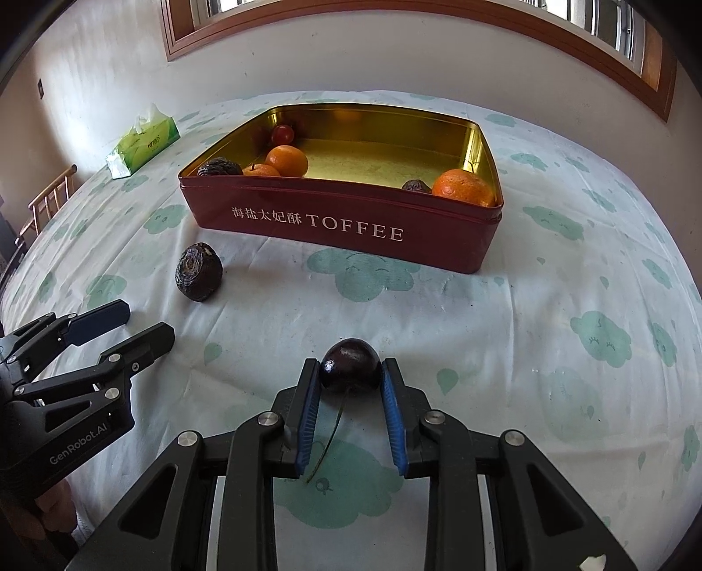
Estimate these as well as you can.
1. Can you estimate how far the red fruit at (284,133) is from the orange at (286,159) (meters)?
0.097 m
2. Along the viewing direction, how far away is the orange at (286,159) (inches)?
8.2 in
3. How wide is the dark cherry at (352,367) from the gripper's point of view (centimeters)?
2.6 cm
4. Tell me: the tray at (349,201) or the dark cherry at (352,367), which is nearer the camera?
The dark cherry
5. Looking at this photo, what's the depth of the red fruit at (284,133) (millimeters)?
268 mm
